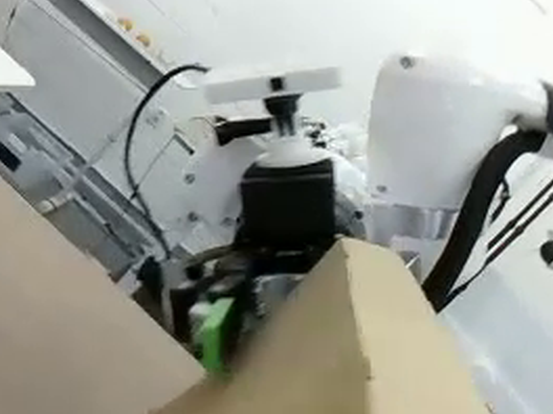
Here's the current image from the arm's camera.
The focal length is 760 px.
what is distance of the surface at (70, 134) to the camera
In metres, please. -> 3.509 m
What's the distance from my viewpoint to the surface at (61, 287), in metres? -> 0.719 m
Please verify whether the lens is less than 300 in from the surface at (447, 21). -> Yes
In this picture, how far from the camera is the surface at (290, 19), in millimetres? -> 3777 mm
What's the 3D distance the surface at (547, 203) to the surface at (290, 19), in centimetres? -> 164.4 cm
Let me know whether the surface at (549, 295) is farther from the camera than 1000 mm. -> Yes
